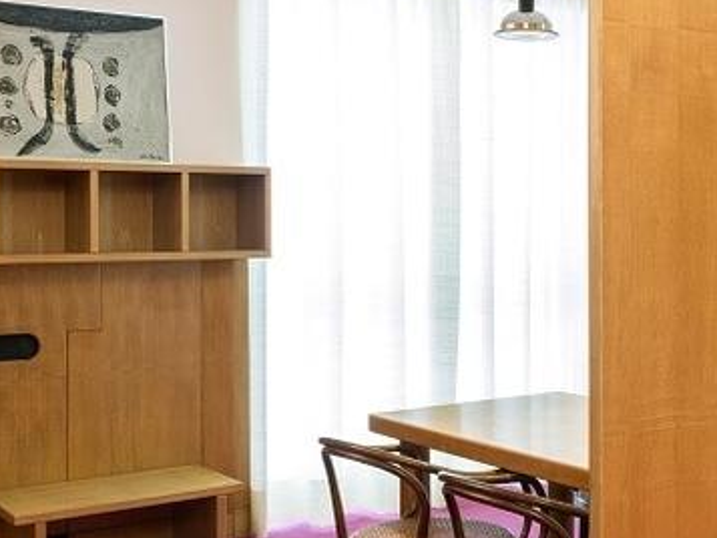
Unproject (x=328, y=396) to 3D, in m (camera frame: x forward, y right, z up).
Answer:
(5.46, -0.13, -0.57)

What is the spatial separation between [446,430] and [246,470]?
1.95m

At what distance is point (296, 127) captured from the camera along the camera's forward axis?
5366 millimetres

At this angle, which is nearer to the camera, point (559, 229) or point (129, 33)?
point (129, 33)

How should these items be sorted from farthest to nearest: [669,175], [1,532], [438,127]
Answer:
[438,127]
[1,532]
[669,175]

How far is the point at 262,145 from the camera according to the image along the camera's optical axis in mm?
5269

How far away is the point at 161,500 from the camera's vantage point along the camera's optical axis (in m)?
4.64

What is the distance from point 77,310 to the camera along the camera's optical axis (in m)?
4.94

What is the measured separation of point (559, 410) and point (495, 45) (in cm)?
256

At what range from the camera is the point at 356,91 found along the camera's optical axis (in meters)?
5.48

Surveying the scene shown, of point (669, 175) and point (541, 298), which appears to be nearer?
point (669, 175)

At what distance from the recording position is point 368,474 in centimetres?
566

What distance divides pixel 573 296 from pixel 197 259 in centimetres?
221

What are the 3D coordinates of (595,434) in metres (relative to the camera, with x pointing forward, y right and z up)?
(2.13, 0.43, -0.30)

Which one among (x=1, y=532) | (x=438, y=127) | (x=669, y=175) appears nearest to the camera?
(x=669, y=175)

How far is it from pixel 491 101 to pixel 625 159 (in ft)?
12.5

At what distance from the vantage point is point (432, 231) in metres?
5.75

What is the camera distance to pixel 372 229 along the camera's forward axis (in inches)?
218

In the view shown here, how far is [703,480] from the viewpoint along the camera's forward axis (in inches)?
87.9

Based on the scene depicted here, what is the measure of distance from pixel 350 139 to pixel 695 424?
3.44 m

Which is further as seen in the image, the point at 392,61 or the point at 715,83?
the point at 392,61

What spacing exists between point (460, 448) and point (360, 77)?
2.54m

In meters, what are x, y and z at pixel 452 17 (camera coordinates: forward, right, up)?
(5.72, 0.45, 1.21)
